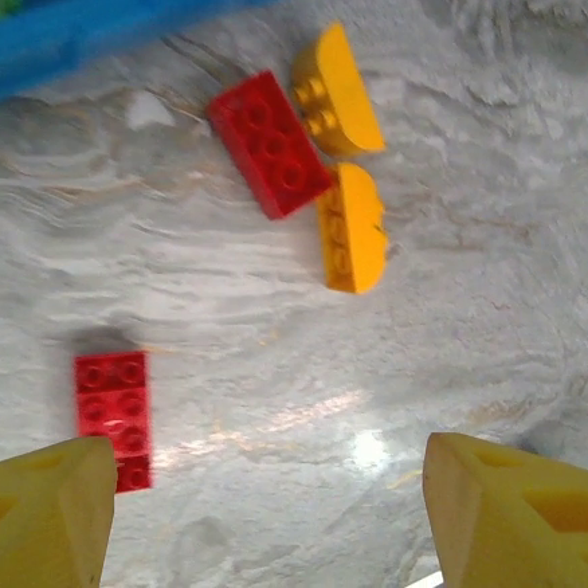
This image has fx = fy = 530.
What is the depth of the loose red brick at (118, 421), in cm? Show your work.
True span ≈ 3.2 cm
Edges: (77, 424), (150, 420)
Span in the image = √((150 - 77)² + (424 - 420)²) = 73 px
Distance = focal length × true span / span in the image = 530 × 3.2 / 73 = 23.2 cm
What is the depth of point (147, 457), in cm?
23.9
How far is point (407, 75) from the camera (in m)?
0.296
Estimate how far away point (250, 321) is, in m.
0.272
